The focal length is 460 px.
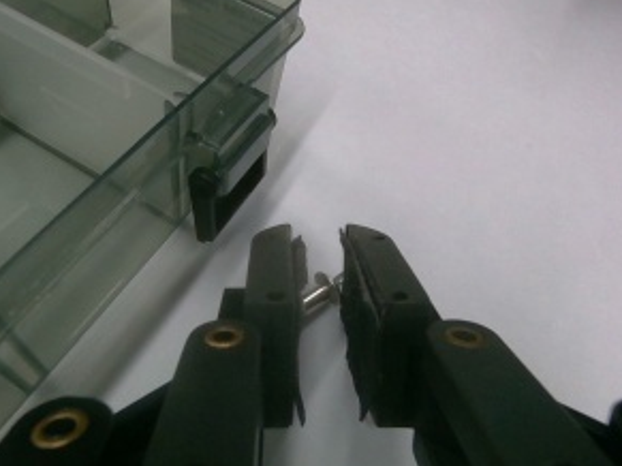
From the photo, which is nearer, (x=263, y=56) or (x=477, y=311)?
(x=263, y=56)

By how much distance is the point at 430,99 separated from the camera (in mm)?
164

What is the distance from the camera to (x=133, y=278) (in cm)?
10.4

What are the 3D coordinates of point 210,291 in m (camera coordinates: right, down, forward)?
(-0.024, 0.014, 0.107)

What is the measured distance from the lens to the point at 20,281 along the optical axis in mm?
61

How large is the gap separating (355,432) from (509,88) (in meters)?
0.14

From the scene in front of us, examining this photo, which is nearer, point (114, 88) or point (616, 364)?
point (114, 88)

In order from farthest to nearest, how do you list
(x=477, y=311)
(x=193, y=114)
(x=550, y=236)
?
(x=550, y=236), (x=477, y=311), (x=193, y=114)

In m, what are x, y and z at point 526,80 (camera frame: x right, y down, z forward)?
(0.082, -0.059, 0.184)

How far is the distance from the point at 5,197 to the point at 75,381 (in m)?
0.05

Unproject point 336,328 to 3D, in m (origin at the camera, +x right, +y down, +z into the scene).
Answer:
(0.006, 0.022, 0.106)

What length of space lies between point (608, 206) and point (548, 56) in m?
0.07

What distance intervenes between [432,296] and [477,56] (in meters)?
0.11

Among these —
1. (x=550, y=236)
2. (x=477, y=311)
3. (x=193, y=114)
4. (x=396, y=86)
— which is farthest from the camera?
(x=396, y=86)

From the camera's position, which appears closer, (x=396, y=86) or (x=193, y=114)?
(x=193, y=114)

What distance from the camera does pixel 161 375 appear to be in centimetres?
9.5

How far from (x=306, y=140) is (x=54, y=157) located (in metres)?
0.07

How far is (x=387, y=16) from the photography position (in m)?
0.19

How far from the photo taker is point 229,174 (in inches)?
3.78

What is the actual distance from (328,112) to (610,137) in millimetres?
105

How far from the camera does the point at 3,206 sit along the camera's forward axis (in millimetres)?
107

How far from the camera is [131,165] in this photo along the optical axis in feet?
0.24

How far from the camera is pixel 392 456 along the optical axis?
0.10m
